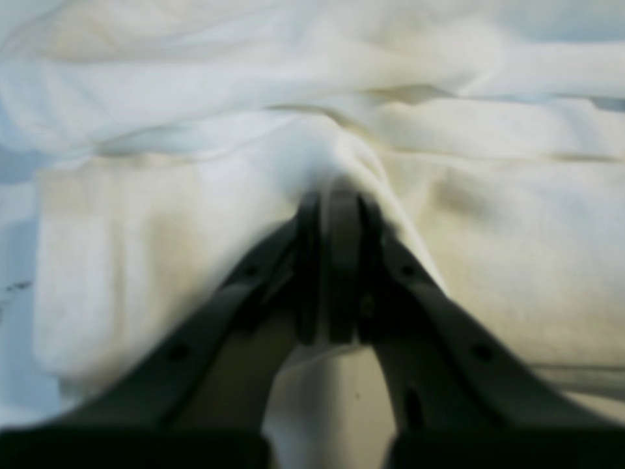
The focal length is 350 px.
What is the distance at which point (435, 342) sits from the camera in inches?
2.57

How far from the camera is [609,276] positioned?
115mm

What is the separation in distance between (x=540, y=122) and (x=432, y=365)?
0.123 metres

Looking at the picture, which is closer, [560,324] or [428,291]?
[428,291]

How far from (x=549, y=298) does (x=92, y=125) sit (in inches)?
6.76

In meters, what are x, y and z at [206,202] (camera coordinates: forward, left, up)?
(0.127, 0.037, 0.011)

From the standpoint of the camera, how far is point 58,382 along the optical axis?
110 millimetres

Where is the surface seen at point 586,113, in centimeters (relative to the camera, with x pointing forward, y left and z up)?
(13.8, -11.3, 5.0)

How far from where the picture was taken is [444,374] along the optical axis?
0.061m

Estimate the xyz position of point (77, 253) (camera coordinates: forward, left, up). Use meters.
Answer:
(0.117, 0.075, -0.006)

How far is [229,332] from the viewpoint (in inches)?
2.68

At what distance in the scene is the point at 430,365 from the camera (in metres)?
0.067

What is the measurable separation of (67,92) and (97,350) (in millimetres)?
92

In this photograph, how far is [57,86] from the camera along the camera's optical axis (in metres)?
0.133

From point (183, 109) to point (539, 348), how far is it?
14.9 centimetres

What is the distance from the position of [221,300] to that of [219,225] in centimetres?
5.2

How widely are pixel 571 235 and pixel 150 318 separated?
14.4 cm

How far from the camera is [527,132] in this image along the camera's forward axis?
137 mm

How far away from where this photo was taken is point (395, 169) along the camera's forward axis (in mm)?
130

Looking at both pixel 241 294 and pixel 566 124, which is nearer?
pixel 241 294

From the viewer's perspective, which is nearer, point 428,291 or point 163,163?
point 428,291
